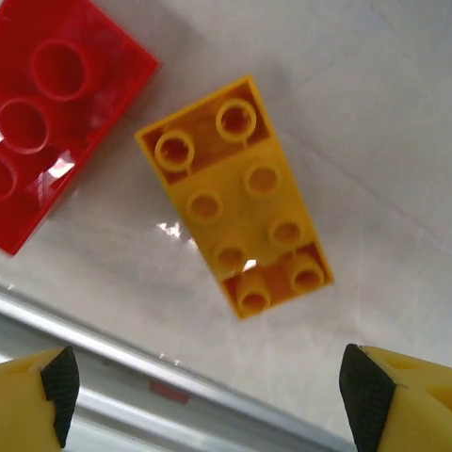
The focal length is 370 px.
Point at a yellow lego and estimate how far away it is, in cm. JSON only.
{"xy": [217, 157], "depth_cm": 9.4}
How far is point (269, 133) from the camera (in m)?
0.090
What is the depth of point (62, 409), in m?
0.084
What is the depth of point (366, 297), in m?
0.132
